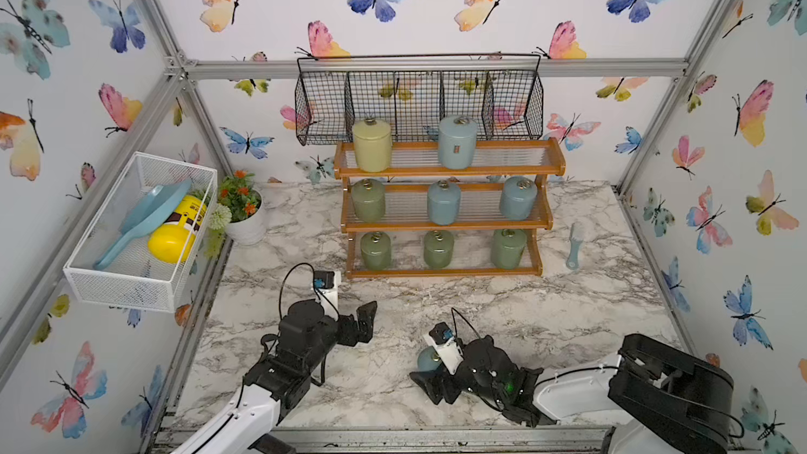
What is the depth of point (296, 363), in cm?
63.5
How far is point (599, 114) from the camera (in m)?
1.061
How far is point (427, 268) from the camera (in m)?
1.053
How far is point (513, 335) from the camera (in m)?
0.940
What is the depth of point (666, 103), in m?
1.024
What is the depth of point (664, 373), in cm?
52.0
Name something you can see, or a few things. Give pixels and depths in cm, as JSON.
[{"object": "yellow tea canister", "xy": [373, 137], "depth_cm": 80.9}, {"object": "potted flower plant", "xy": [239, 214], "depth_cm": 103.3}, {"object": "yellow toy bottle", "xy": [174, 238], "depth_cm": 71.3}, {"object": "blue canister", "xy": [517, 196], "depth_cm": 91.6}, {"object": "wooden three-tier shelf", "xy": [421, 208], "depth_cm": 96.1}, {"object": "blue canister", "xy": [444, 196], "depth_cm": 91.4}]
